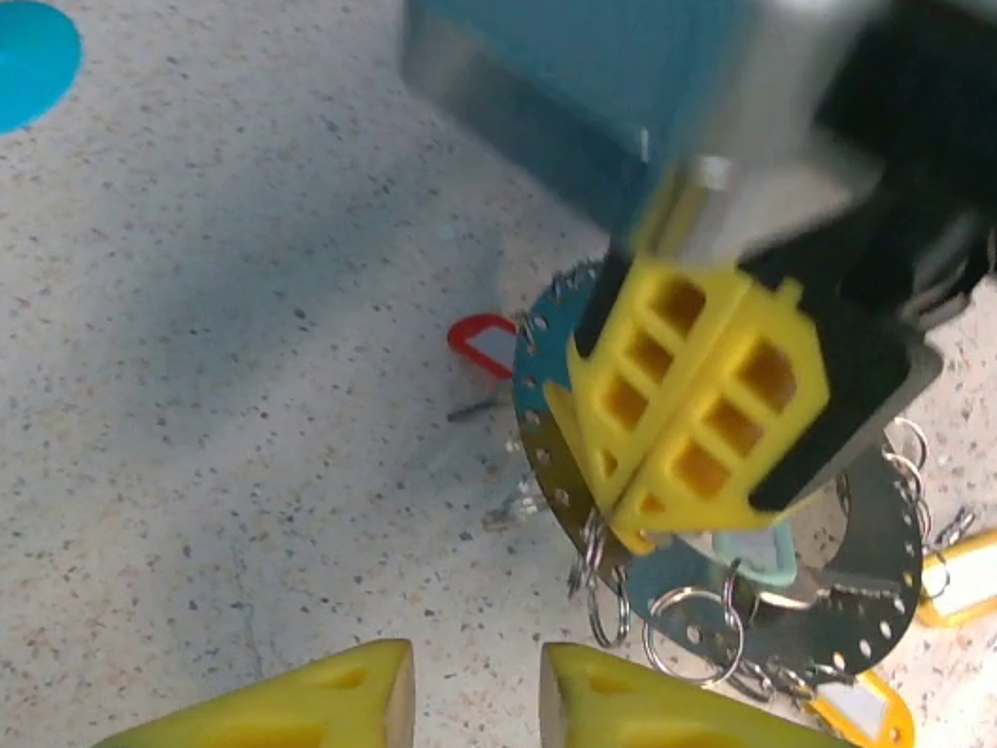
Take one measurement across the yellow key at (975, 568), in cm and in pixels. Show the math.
True span ≈ 2.3 cm
Endpoints: (964, 540), (992, 610)
Span in pixels = √((992 − 964)² + (610 − 540)²) = 75 px
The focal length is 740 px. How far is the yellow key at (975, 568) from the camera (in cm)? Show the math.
Distance = focal length × true span ÷ span in pixels = 740 × 2.3 ÷ 75 = 22.7 cm
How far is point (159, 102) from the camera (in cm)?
31.5
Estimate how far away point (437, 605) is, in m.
0.24
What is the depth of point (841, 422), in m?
0.11
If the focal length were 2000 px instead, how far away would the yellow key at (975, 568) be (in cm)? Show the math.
Distance = focal length × true span ÷ span in pixels = 2000 × 2.3 ÷ 75 = 61.3 cm
